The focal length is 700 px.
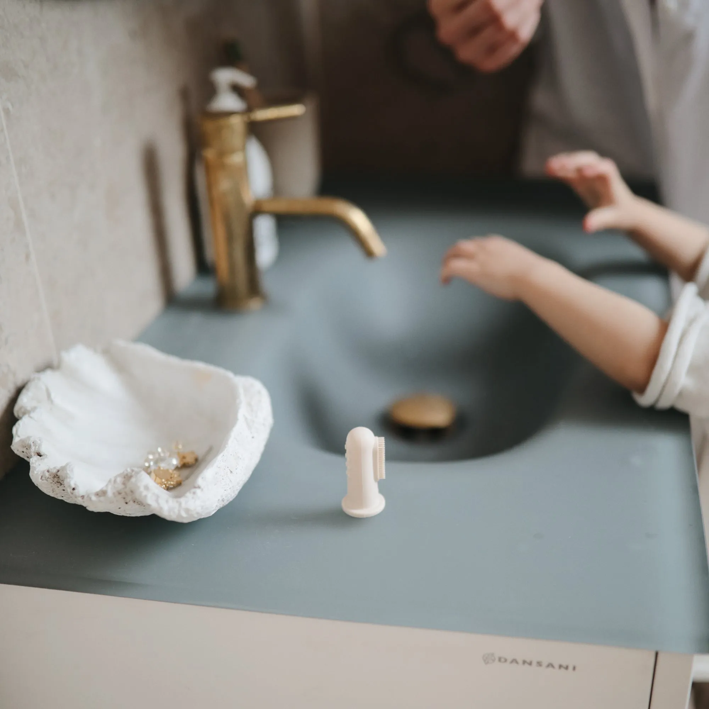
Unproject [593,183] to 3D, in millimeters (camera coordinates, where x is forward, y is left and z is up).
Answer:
(863, -293, 209)

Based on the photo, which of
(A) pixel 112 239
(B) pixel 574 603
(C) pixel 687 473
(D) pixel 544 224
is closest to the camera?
(B) pixel 574 603

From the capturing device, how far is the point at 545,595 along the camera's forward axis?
0.45 m

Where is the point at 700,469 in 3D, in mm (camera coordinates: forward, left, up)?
(799, -392, -131)

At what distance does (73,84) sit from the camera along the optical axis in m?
0.64

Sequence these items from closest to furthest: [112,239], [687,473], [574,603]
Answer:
[574,603]
[687,473]
[112,239]

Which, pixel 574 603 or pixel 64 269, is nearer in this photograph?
pixel 574 603

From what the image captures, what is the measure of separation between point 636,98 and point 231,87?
0.60 m

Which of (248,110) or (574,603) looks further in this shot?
(248,110)

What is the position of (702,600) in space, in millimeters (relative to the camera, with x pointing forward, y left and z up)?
(444, -220, -155)

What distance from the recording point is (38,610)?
1.58 ft

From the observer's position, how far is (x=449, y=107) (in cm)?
118

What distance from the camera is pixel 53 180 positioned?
0.61 meters

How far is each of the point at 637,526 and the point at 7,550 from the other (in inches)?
17.6

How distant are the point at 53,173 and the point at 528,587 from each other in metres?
0.51

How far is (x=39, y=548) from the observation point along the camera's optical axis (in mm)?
493

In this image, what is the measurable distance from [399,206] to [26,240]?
64 centimetres

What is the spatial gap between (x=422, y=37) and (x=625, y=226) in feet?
1.65

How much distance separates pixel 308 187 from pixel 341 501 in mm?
632

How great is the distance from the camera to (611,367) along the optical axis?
2.11 ft

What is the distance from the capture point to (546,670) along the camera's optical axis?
0.44 meters

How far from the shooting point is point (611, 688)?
1.45 feet

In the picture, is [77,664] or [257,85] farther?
[257,85]
